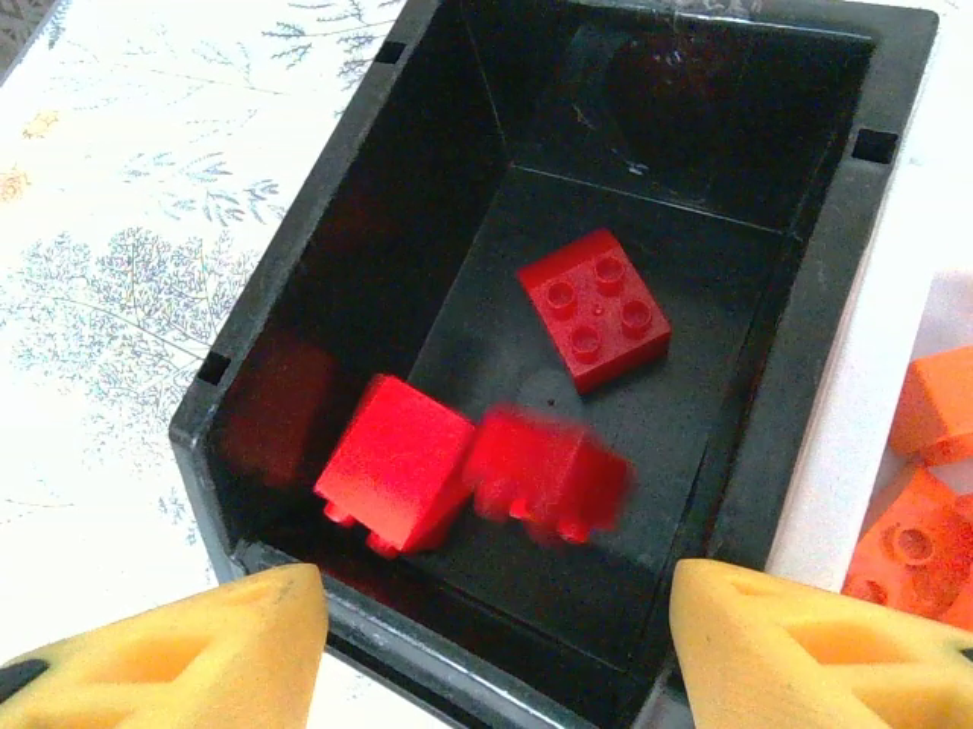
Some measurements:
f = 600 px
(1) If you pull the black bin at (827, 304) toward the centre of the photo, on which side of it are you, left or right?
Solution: left
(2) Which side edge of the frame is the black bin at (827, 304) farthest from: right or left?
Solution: left
